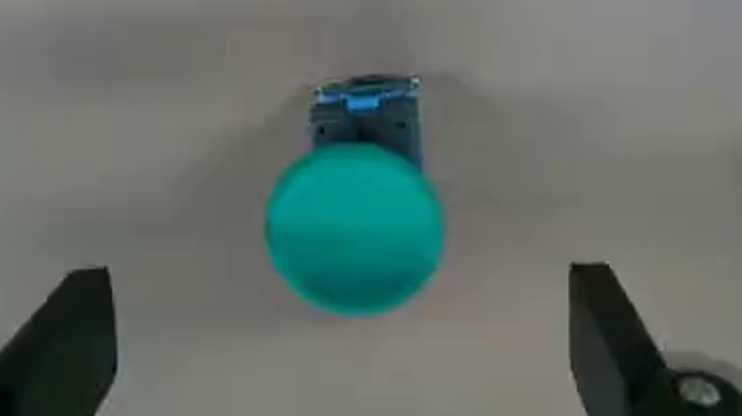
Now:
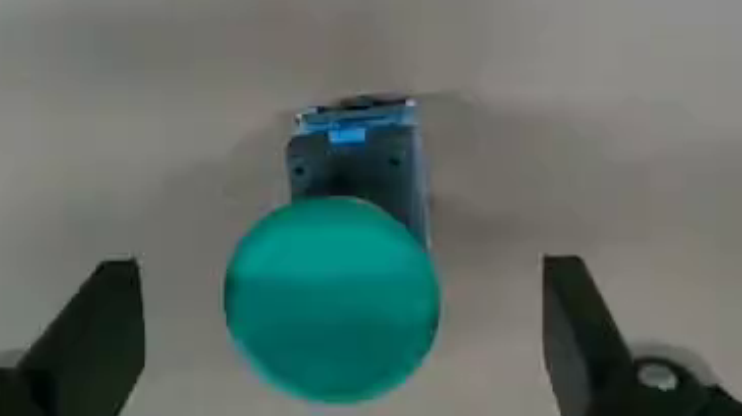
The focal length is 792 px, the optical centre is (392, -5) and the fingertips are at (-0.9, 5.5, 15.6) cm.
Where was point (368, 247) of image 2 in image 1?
[386, 181]
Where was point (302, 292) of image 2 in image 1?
[330, 217]
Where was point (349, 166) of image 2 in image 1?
[365, 126]
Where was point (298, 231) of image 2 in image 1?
[329, 165]
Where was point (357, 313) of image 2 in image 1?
[376, 235]
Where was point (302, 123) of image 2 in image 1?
[321, 94]
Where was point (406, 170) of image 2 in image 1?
[412, 133]
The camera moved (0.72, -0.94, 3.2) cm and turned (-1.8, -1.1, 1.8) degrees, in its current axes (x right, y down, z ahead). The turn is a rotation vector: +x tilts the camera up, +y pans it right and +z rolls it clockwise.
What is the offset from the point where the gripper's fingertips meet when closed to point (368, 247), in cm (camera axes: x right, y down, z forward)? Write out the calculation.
Match in image 1: (386, 181)
Lens distortion: small
Corrected for the turn = (386, 181) rotated by (1.8, 1.1, -1.8) degrees = (407, 155)
Disparity in y = 155 - 247 = -92 px
Pixels from centre = 155 - (-5) = 160 px
Depth = (focal length * move down - pixels from centre * move ahead) / disparity = (792 * (-0.94) - 160 * 3.2) / (-92) = (-744.48 - 512) / (-92) = -1256.48 / (-92) = 13.7 cm
Right of the camera = (x - centre x) * depth / focal length = (368 - 392) * 13.7 / 792 = -0.4 cm
Down from the camera = (y - centre y) * depth / focal length = (247 - (-5)) * 13.7 / 792 = 4.4 cm
Offset = (right, down, depth) - fingertips = (-0.4, 4.4, 13.7) - (-0.9, 5.5, 15.6) = (0.5, -1.1, -1.9) cm
If I closed now, would that point be between the fingertips? maybe
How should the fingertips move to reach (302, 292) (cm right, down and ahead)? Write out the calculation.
Match in image 1: (330, 217)
Lens distortion: small
Corrected for the turn = (330, 217) rotated by (1.8, 1.1, -1.8) degrees = (352, 192)
Disparity in y = 192 - 292 = -100 px
Pixels from centre = 192 - (-5) = 197 px
Depth = (focal length * move down - pixels from centre * move ahead) / disparity = (792 * (-0.94) - 197 * 3.2) / (-100) = (-744.48 - 630.4) / (-100) = -1374.88 / (-100) = 13.7 cm
Right of the camera = (x - centre x) * depth / focal length = (302 - 392) * 13.7 / 792 = -1.6 cm
Down from the camera = (y - centre y) * depth / focal length = (292 - (-5)) * 13.7 / 792 = 5.1 cm
Offset = (right, down, depth) - fingertips = (-1.6, 5.1, 13.7) - (-0.9, 5.5, 15.6) = (-0.7, -0.4, -1.9) cm
If I closed now, would that point be between the fingertips? yes
